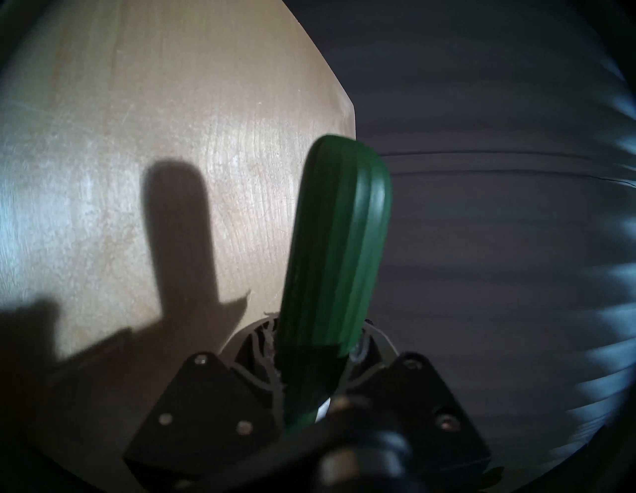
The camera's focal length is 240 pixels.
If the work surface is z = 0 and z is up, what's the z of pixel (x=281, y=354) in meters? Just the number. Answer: 0.041
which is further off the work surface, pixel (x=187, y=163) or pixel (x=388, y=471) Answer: pixel (x=388, y=471)
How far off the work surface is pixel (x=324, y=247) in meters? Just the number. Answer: 0.059
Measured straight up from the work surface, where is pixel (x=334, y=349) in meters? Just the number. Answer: 0.060
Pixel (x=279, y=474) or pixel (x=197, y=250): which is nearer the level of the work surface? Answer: pixel (x=197, y=250)
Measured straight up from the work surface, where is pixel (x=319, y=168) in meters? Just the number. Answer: 0.057
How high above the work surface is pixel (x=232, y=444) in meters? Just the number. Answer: 0.047
